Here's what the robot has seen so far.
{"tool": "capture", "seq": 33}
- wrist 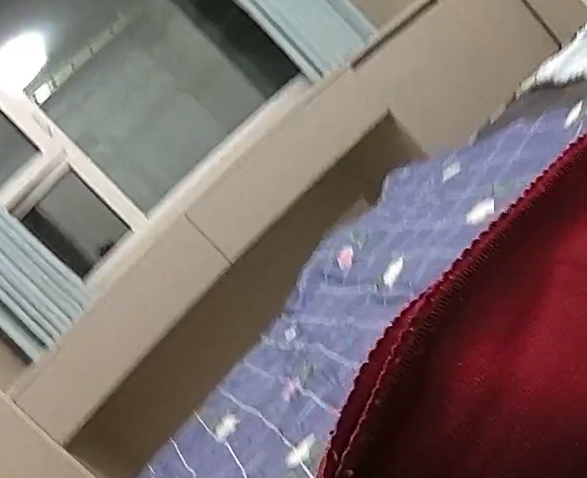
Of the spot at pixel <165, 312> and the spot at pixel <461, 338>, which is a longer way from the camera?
The spot at pixel <165, 312>.
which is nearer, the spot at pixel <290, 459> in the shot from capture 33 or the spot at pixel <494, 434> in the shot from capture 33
The spot at pixel <494, 434> in the shot from capture 33.
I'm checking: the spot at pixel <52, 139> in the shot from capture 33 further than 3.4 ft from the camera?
Yep.
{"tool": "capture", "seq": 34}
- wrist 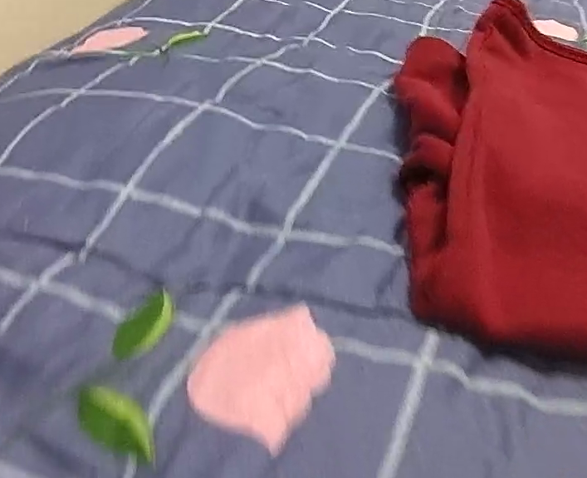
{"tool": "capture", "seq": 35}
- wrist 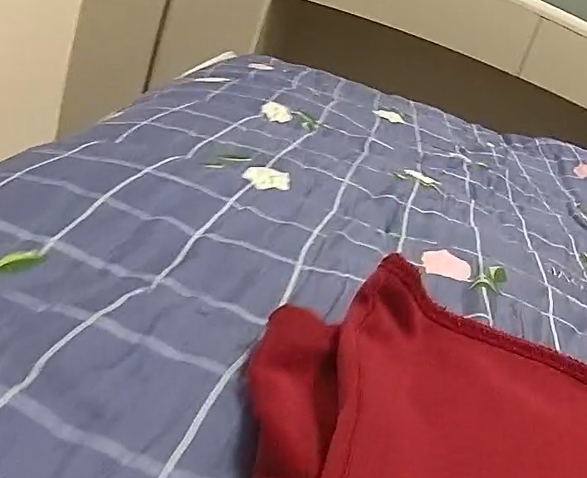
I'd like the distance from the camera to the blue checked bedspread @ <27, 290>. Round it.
1 ft.
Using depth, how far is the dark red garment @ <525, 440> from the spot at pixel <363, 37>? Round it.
5 ft.
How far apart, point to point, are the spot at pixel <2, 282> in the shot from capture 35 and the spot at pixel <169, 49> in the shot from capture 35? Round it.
5 ft.
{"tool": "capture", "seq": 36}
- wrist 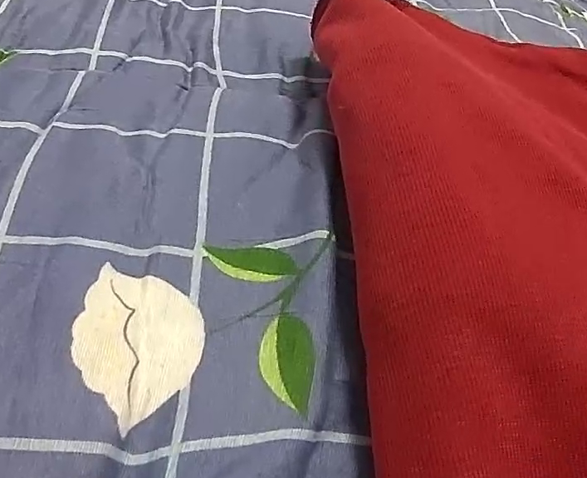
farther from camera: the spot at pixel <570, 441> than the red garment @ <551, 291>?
Nope.
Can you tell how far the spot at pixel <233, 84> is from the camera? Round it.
1 ft.
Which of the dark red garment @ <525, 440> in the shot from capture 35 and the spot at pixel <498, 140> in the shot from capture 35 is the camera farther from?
The spot at pixel <498, 140> in the shot from capture 35.
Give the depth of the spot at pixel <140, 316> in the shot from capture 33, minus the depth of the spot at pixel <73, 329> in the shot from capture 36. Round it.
5 ft.
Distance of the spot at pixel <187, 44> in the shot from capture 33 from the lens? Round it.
8 ft.
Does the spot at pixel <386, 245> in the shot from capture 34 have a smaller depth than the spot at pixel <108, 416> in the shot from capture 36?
Nope.
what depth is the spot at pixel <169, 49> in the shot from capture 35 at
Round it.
5 ft.
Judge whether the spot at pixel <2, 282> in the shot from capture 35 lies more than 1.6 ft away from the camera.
Nope.
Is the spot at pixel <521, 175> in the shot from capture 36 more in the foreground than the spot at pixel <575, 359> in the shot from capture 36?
Nope.
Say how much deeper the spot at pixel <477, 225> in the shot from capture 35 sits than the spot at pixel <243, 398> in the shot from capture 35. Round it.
1 ft.
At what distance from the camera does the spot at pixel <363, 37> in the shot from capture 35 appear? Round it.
6 ft.
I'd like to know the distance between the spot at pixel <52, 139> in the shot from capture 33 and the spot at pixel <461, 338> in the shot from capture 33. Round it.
8 ft.
